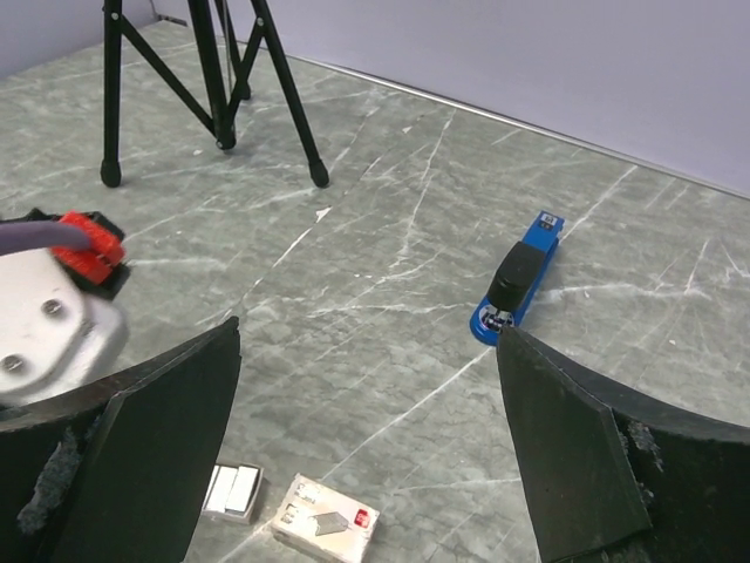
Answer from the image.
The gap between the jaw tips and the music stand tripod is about 42 cm.
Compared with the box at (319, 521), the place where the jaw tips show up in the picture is higher.
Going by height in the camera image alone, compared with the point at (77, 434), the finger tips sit higher.
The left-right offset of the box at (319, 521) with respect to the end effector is 3 cm to the left.
